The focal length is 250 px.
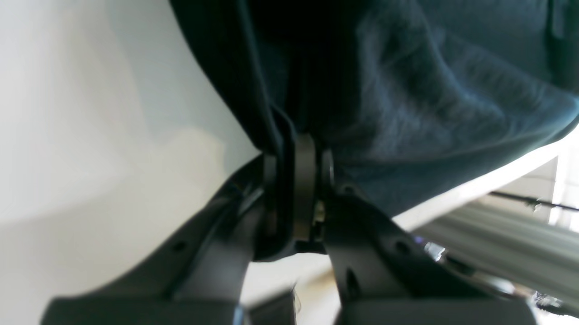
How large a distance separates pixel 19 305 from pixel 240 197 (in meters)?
0.099

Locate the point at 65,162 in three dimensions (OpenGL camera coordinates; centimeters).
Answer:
(-8.3, 0.1, -8.8)

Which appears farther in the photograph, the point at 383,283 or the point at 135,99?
the point at 135,99

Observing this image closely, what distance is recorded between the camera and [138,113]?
93 mm

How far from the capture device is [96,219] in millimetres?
96

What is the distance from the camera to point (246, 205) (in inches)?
3.24

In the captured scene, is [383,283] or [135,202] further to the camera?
[135,202]

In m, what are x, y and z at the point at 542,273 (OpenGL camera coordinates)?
(0.251, -0.110, -0.244)

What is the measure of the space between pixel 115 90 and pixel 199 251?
0.229 feet

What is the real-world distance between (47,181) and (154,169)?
0.112 ft

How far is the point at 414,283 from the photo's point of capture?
0.052 metres

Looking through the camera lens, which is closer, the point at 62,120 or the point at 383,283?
the point at 383,283

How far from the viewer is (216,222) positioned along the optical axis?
7.0 cm

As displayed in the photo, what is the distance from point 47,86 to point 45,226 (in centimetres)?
5.1

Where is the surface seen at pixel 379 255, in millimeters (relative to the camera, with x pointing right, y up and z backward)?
(21, -23, -61)

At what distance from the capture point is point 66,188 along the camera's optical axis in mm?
90

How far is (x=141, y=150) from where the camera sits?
3.81 inches

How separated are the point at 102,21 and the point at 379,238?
0.112 m

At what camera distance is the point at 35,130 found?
0.082 metres

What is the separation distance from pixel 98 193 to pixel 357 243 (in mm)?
98

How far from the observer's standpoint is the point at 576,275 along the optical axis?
225 millimetres
